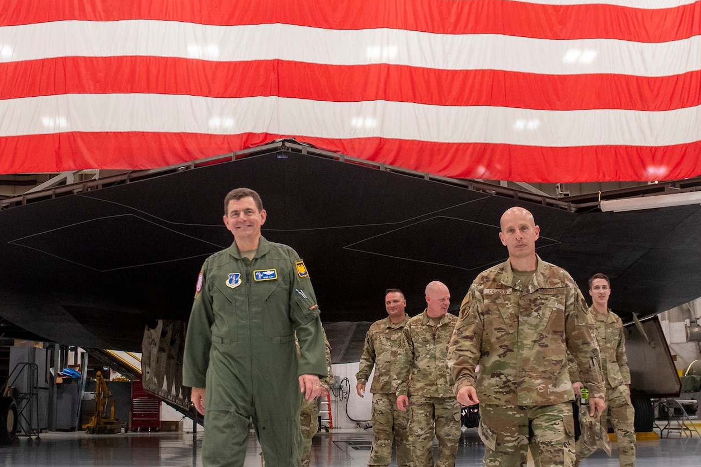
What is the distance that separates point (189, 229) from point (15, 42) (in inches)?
128

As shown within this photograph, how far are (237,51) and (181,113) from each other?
1.10 metres

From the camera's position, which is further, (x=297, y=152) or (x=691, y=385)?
(x=691, y=385)

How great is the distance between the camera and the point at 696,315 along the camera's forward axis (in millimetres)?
34597

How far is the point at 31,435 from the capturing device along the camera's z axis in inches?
802

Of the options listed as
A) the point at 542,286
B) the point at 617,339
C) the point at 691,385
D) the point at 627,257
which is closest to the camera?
the point at 542,286

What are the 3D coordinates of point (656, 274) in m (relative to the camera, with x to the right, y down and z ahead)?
(5.49, 0.73, 13.76)

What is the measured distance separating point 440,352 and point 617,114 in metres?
5.47

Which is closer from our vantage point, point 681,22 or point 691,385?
point 681,22

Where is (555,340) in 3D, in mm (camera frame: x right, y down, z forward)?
(982, 510, 3685)

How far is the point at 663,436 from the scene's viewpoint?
1681 centimetres

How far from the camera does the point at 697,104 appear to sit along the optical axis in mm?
10372

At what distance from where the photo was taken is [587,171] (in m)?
10.1

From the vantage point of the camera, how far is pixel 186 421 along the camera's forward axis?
101 feet

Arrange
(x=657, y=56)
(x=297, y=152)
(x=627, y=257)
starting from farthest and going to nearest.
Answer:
1. (x=627, y=257)
2. (x=657, y=56)
3. (x=297, y=152)

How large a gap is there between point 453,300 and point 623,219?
4.59m

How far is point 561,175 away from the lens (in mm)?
10148

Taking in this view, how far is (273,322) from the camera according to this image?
12.4ft

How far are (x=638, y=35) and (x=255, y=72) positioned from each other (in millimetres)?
5342

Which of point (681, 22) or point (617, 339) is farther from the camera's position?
point (681, 22)

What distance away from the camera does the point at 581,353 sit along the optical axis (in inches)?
148

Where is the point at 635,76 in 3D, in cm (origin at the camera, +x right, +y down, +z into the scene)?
(390, -214, 1046)

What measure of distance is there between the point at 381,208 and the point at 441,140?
121 centimetres
